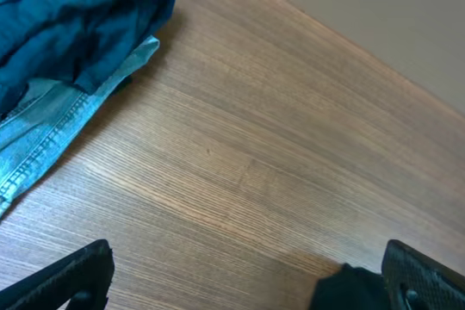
Is the gripper's fingertip position past the black garment at (350, 291) after moving 0.075 m forward? True or false?

false

Relative to the dark blue garment at (65, 40), is the black garment at (350, 291) up or down in the image?

down

With the gripper held fixed, is a leftward move what the black garment at (350, 291) needs to line up with it? True or false?

true

